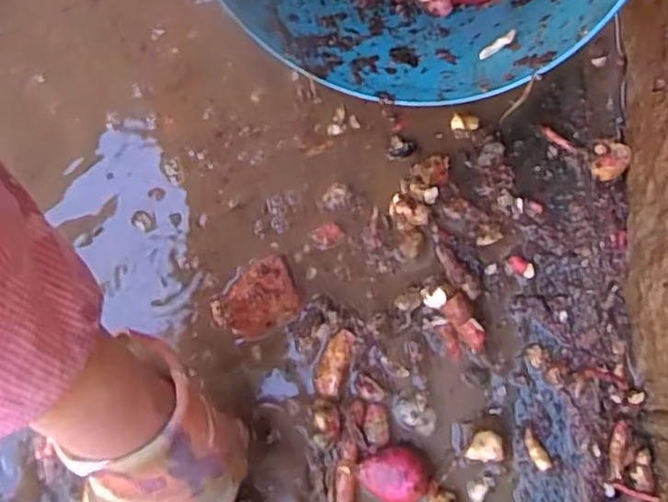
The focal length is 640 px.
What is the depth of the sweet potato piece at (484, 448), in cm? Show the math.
Edges: (464, 452), (504, 452)
True span ≈ 2.6 cm
Span in the image = 504 − 464 = 40 px
Depth = focal length × true span / span in the image = 640 × 2.6 / 40 = 41.6 cm
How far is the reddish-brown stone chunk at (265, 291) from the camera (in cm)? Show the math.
Edges: (221, 317), (294, 281)
True span ≈ 5.3 cm
Span in the image = √((294 − 221)² + (317 − 281)²) = 81 px
Depth = focal length × true span / span in the image = 640 × 5.3 / 81 = 41.9 cm
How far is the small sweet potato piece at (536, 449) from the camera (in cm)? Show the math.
Edges: (524, 430), (550, 469)
True span ≈ 2.9 cm
Span in the image = √((550 − 524)² + (469 − 430)²) = 47 px
Depth = focal length × true span / span in the image = 640 × 2.9 / 47 = 39.5 cm
